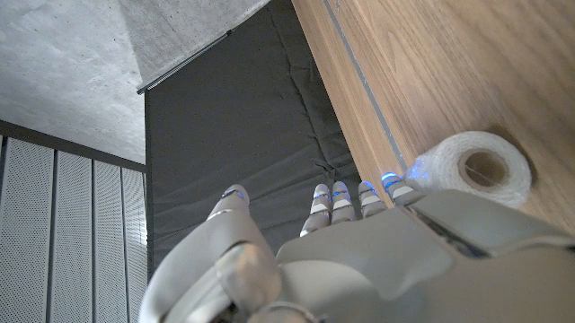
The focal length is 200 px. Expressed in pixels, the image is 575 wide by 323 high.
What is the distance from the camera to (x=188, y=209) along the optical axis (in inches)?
31.21

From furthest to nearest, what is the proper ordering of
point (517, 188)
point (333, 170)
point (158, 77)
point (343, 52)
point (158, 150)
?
point (158, 77)
point (158, 150)
point (333, 170)
point (343, 52)
point (517, 188)

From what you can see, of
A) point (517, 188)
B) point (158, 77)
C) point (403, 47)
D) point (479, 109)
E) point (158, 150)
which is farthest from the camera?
point (158, 77)

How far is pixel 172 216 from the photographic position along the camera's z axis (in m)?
0.806

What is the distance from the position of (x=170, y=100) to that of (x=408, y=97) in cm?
108.3

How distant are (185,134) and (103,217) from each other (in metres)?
1.004

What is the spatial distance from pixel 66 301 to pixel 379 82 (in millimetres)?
1704

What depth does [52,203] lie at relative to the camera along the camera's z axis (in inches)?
44.06

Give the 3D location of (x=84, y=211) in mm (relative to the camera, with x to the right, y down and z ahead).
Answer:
(-1279, 230, 1250)

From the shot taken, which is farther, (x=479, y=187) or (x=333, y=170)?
(x=333, y=170)

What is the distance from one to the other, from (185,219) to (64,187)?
1023 mm

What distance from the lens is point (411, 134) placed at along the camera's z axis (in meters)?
0.223

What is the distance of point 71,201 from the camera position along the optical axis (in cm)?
120.1

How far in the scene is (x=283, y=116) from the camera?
74.1 centimetres

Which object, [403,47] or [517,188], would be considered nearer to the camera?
[517,188]

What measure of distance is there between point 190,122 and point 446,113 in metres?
0.949

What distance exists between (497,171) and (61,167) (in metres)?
1.849

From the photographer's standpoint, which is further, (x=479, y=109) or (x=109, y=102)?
(x=109, y=102)

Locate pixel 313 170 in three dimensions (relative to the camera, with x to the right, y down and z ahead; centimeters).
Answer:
(8.2, -0.2, 66.3)

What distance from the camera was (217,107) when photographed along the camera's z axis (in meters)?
0.868

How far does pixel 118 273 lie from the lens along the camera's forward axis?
1.329m

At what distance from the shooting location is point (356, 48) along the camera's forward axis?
0.296 metres

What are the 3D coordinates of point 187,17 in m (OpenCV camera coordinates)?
(-0.434, -0.608, 0.854)
